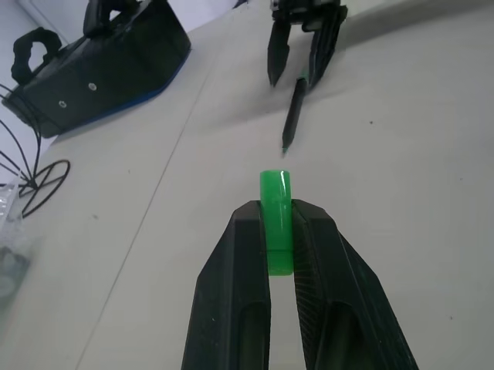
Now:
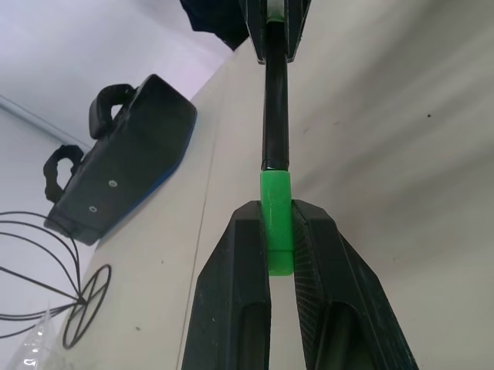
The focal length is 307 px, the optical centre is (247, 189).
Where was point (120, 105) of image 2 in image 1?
[118, 12]
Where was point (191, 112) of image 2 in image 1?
[185, 46]
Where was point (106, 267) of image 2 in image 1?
[64, 162]
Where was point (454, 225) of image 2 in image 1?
[355, 193]
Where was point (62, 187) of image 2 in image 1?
[32, 71]
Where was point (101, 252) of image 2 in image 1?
[59, 147]
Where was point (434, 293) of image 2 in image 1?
hidden
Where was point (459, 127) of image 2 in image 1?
[384, 137]
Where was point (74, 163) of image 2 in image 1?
[48, 51]
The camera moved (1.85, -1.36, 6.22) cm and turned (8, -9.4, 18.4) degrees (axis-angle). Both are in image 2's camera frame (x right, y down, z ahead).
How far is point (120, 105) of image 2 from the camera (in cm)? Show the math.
Same point in image 1: (118, 12)
Lens distortion: small
Corrected for the turn = (118, 12) rotated by (-8, 9.4, -18.4) degrees = (142, 109)
Disparity in x = 142 - 120 = 22 px
Pixels from centre = 142 - 247 = -105 px
Depth = (focal length * move right - pixels from centre * move ahead) / disparity = (307 * 1.85 - (-105) * 6.22) / 22 = (567.95 - (-653.1)) / 22 = 1221.05 / 22 = 55.5 cm
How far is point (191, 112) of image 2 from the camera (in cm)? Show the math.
Same point in image 1: (185, 46)
Lens distortion: small
Corrected for the turn = (185, 46) rotated by (-8, 9.4, -18.4) degrees = (205, 115)
Disparity in x = 205 - 191 = 14 px
Pixels from centre = 205 - 247 = -42 px
Depth = (focal length * move right - pixels from centre * move ahead) / disparity = (307 * 1.85 - (-42) * 6.22) / 14 = (567.95 - (-261.24)) / 14 = 829.19 / 14 = 59.2 cm
